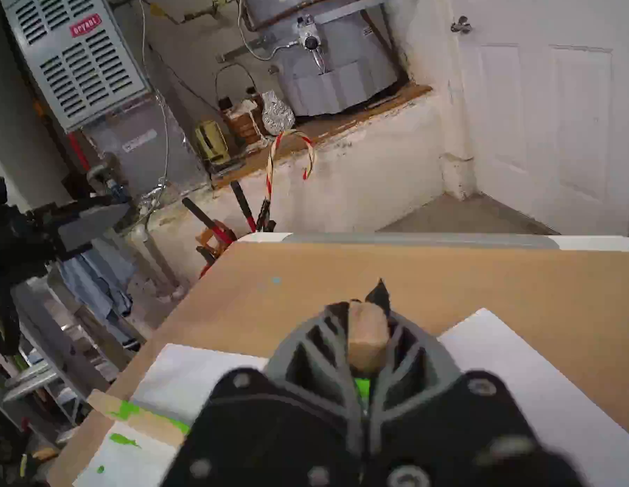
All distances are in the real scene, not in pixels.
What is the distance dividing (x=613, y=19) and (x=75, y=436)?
4.552 feet

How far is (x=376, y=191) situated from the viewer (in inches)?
67.29

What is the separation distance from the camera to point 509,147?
4.351 ft

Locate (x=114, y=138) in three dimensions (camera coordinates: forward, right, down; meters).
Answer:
(1.401, -0.848, -0.432)

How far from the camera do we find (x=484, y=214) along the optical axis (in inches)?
63.43

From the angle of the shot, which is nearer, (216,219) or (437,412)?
(437,412)

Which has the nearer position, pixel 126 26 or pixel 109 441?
pixel 109 441

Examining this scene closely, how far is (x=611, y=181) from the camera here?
915 millimetres

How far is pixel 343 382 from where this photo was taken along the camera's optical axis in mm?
85

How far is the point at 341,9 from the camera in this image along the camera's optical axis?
1308mm

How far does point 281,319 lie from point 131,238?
3.978ft

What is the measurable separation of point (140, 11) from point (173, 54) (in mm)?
544

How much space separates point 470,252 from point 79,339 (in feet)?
5.14

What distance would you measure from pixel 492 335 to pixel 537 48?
1111 mm

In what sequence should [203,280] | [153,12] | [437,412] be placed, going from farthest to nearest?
[153,12] → [203,280] → [437,412]

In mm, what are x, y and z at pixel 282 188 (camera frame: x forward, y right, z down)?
(1544, -150, -248)

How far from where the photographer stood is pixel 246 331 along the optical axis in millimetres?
457

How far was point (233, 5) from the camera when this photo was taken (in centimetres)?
172.4

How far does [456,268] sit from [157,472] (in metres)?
0.40

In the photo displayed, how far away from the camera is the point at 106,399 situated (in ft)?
1.28

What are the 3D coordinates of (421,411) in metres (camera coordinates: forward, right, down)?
(0.069, 0.022, 0.036)

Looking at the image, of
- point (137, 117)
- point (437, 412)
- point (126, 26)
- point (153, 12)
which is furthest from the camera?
point (153, 12)

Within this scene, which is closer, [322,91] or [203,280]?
[203,280]
